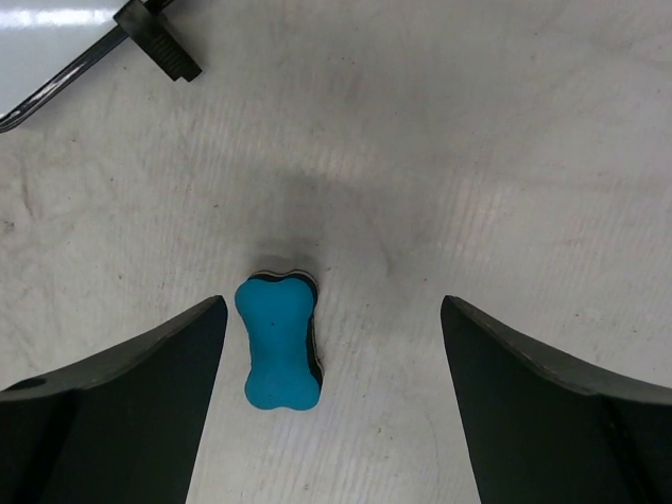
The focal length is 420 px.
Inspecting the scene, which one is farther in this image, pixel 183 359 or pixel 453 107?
pixel 453 107

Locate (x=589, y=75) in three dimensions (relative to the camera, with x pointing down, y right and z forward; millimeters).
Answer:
(-82, 118, 192)

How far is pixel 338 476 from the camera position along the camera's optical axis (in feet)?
0.797

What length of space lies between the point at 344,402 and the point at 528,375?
0.543ft

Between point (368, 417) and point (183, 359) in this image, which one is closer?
point (183, 359)

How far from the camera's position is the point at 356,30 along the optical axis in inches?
7.65

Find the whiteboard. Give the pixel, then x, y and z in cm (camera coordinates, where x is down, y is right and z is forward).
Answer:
(36, 39), at (-8.8, -12.4, 17.1)

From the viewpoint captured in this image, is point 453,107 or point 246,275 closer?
point 453,107

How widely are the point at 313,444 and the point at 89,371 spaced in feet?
0.608

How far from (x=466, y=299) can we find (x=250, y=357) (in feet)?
0.400

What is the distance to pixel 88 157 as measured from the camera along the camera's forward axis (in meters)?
0.215

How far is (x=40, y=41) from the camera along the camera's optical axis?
172mm

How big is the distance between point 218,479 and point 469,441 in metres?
0.192

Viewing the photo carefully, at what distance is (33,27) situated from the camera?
168mm

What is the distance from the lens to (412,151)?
203mm

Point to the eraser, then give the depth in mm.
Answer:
[278,344], 206 mm

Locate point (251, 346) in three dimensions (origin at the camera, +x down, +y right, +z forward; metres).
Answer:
(0.048, -0.043, 0.209)

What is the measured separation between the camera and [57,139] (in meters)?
0.215

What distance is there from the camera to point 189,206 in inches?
8.51
